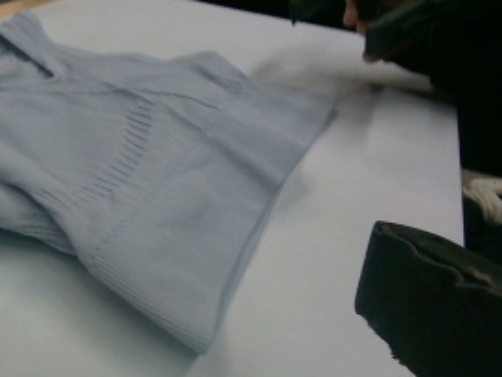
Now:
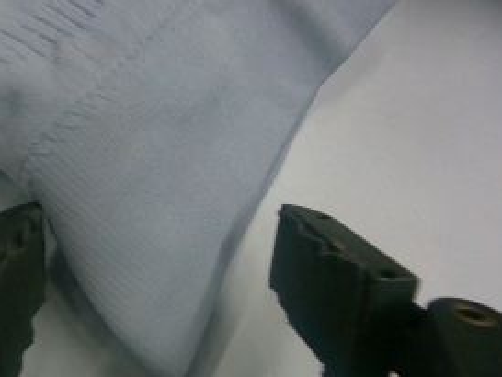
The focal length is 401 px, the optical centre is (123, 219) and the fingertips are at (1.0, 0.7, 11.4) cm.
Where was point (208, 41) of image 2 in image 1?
[194, 183]
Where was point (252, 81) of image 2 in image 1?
[224, 203]
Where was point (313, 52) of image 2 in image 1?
[260, 185]
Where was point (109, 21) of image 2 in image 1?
[137, 177]
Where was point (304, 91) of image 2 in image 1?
[258, 206]
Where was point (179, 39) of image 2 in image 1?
[177, 183]
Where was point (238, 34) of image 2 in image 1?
[212, 178]
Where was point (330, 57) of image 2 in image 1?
[270, 187]
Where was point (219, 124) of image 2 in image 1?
[205, 226]
